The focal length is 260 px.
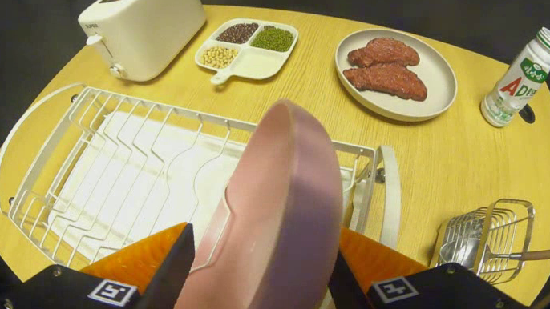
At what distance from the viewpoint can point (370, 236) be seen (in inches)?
9.88

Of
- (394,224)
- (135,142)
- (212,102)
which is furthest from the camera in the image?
(212,102)

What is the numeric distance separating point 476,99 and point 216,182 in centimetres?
42.1

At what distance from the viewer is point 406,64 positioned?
1.166 feet

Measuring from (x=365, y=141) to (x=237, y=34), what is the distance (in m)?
0.302

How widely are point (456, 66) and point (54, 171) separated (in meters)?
0.710

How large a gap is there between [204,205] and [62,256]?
0.223 meters

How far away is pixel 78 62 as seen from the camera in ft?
1.486

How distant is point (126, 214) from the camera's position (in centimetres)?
26.8

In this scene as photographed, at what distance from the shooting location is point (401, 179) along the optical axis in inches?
10.95

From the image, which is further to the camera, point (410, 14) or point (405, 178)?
point (410, 14)

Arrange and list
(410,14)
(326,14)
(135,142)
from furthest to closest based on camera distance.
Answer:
(326,14) > (410,14) > (135,142)

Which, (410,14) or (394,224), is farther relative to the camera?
(410,14)

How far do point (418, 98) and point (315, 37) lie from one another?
0.727ft

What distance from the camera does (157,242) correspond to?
11.6cm

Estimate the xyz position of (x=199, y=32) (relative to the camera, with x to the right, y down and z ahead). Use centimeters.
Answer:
(-14.7, -27.1, 44.4)

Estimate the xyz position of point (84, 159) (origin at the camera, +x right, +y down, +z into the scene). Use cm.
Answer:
(-27.4, 1.8, 31.0)

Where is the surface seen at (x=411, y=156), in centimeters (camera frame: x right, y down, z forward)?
(16.8, 0.7, 29.3)

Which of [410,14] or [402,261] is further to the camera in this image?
[410,14]

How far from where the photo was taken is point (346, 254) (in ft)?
0.358

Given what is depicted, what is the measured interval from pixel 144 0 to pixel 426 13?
512 mm

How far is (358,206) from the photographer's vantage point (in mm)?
261

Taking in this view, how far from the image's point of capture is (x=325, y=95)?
1.141 feet
